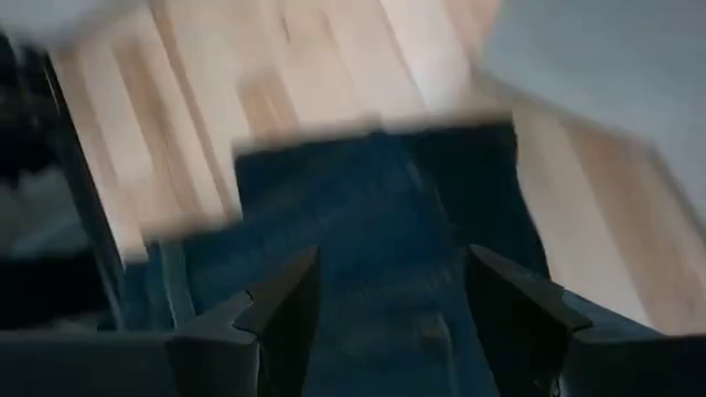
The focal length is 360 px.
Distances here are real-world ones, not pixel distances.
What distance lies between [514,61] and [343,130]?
14.1 centimetres

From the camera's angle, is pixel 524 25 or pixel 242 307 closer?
pixel 242 307

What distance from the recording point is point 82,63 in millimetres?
304

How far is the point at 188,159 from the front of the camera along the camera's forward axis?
0.292m

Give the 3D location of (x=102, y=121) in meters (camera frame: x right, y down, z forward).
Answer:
(-0.218, -0.068, 0.300)

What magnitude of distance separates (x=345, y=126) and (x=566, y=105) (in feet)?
0.547

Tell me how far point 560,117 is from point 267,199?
233 millimetres

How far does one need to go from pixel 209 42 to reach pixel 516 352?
0.318 m

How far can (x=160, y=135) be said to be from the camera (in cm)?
29.5

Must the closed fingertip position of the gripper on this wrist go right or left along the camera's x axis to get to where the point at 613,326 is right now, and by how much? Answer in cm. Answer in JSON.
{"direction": "right", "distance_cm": 3.3}

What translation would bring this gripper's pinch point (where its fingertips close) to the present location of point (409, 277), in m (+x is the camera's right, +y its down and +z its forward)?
(0.029, 0.038, 0.155)

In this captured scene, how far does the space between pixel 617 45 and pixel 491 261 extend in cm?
26.5

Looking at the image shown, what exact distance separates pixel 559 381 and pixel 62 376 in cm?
7.2

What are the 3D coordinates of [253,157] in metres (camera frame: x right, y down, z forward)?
(-0.083, -0.036, 0.286)

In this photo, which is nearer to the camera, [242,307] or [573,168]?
[242,307]

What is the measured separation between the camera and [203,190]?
289mm

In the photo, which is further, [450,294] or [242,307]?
[450,294]

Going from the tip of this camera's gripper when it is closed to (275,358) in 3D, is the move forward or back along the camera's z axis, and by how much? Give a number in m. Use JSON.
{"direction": "back", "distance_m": 0.044}

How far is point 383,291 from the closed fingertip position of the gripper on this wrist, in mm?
164

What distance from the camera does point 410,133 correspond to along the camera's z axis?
0.897ft

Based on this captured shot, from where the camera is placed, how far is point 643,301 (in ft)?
0.834

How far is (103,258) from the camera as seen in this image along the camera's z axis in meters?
0.293

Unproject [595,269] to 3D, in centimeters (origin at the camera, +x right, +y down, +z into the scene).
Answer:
(17.5, 5.0, 25.8)

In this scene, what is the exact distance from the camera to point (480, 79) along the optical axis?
0.272 m

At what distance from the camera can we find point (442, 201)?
26.5cm
